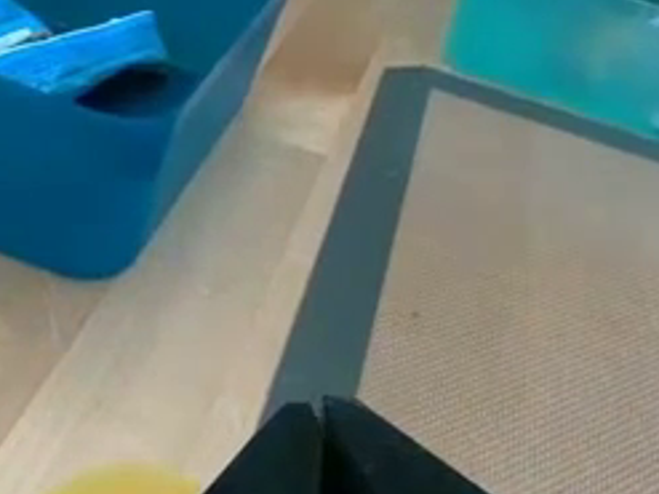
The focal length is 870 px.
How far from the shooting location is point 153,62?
384mm

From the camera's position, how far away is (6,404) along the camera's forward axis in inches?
9.04

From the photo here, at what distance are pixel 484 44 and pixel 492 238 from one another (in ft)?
0.546

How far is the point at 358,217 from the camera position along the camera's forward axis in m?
0.358

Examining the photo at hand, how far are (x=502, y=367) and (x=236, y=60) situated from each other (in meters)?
0.146

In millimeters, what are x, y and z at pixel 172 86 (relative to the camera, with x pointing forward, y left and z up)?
(399, 74, 74)

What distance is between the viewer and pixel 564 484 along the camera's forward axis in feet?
0.888

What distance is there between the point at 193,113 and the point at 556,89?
287mm

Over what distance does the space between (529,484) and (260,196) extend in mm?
151

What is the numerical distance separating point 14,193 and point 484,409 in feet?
0.542

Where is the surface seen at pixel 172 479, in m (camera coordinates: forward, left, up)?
(0.227, 0.043, -0.063)

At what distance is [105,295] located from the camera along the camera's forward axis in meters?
0.278

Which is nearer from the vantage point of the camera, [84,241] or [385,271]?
[84,241]

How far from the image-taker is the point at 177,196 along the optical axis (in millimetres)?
331

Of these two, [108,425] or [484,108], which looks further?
[484,108]

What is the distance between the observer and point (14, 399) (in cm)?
23.2

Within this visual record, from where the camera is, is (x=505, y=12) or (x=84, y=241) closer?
(x=84, y=241)

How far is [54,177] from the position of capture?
251 millimetres

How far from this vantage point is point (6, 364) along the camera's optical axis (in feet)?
0.790

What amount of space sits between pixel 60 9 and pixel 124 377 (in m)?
0.233

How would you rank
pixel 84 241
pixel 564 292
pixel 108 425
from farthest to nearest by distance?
pixel 564 292, pixel 84 241, pixel 108 425

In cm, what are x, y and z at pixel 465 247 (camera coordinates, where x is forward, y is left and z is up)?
(36.3, -5.3, 0.0)

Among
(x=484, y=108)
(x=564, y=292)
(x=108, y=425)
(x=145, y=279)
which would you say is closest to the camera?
(x=108, y=425)
